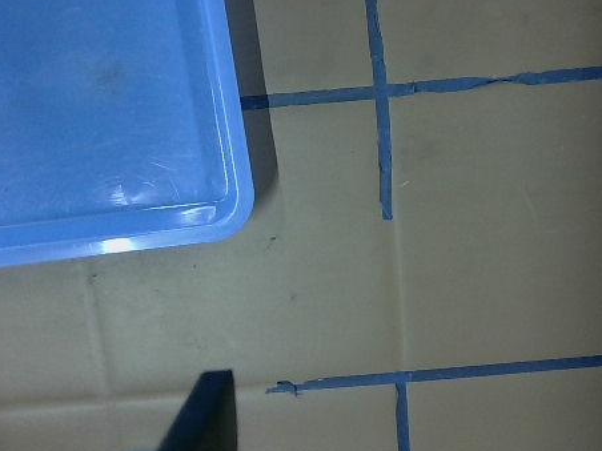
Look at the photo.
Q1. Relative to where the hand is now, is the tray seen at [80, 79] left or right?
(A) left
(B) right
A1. (A) left

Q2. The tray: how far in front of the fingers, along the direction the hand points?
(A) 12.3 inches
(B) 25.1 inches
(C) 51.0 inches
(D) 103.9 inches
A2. (A) 12.3 inches

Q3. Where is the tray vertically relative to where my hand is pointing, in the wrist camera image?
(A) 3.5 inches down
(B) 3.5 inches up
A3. (B) 3.5 inches up

